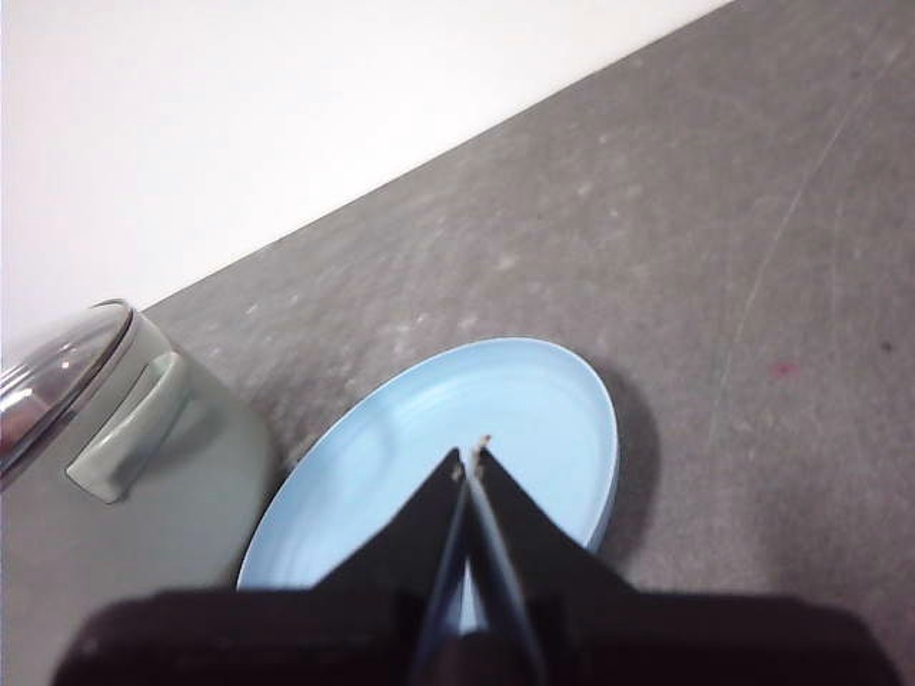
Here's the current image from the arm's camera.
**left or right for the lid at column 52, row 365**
Left.

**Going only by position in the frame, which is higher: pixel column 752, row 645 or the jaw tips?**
The jaw tips.

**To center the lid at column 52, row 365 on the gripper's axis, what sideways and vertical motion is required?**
269 mm left / 94 mm down.

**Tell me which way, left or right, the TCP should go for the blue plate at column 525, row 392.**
Right.

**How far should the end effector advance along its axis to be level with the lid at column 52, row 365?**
271 mm.

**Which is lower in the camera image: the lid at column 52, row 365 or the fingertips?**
The fingertips.

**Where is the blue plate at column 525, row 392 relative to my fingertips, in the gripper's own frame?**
30 mm right / 75 mm down / 191 mm forward.

